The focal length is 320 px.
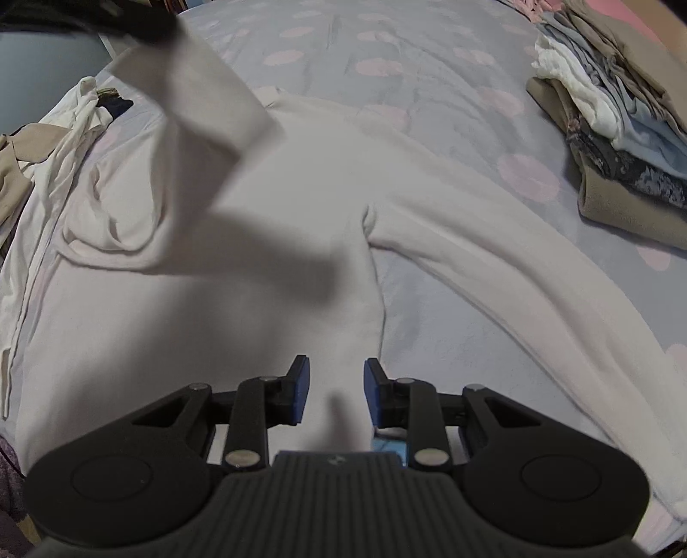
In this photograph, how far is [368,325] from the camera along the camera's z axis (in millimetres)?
223

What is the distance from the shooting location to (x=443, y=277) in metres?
0.24

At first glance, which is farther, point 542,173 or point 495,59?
point 495,59

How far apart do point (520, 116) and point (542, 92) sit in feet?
0.21

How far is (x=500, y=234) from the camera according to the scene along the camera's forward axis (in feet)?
0.80

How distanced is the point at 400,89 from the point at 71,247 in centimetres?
46.8

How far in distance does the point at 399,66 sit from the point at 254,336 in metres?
0.42

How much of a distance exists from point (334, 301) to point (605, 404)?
23.0 cm

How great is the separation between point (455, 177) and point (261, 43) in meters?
0.52

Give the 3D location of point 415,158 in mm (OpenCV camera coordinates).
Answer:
(71, -129, 293)

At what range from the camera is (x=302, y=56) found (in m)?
0.43

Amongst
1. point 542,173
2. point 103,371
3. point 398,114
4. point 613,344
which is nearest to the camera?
point 613,344

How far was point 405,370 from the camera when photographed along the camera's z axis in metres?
0.21

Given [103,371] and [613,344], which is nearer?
[613,344]

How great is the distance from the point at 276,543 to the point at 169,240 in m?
0.29

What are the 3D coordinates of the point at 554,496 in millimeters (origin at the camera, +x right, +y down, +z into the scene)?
(38, 38, 39)

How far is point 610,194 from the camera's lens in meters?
0.21

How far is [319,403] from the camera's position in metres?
0.20

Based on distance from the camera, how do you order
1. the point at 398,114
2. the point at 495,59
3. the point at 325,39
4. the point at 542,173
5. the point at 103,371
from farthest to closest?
1. the point at 325,39
2. the point at 495,59
3. the point at 398,114
4. the point at 542,173
5. the point at 103,371

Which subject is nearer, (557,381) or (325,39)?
(557,381)

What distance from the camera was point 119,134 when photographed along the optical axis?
418 millimetres

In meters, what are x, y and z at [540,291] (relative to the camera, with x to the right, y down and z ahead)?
(0.157, 0.002, 0.221)

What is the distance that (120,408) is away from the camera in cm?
20.9
